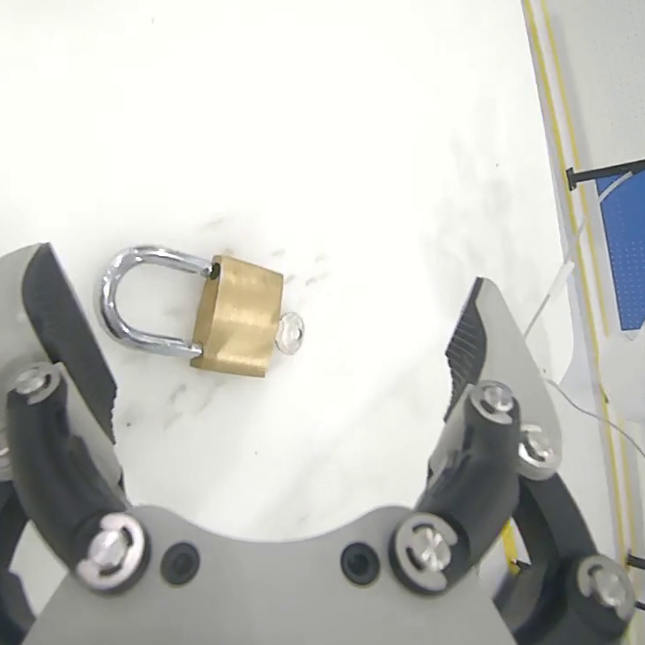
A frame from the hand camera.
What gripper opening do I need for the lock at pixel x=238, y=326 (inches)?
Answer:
approximately 1.6 in
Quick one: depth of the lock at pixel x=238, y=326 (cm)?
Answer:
approximately 16.6 cm
